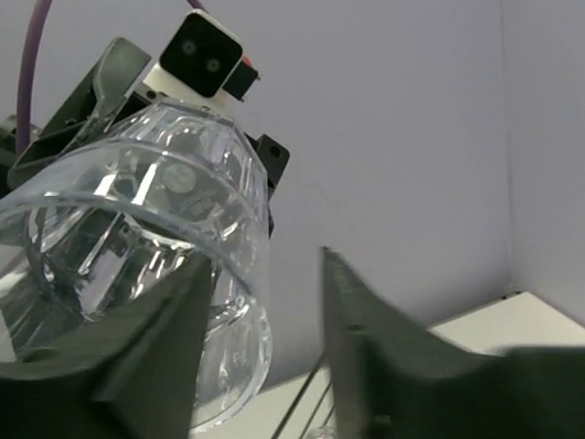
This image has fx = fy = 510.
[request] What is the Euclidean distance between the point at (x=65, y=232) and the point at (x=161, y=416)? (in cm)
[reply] 8.6cm
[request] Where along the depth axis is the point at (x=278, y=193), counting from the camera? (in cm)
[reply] 73.6cm
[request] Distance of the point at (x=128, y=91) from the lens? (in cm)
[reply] 25.0cm
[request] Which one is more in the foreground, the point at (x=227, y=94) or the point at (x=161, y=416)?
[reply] The point at (x=161, y=416)
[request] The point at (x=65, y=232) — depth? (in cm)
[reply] 15.5cm
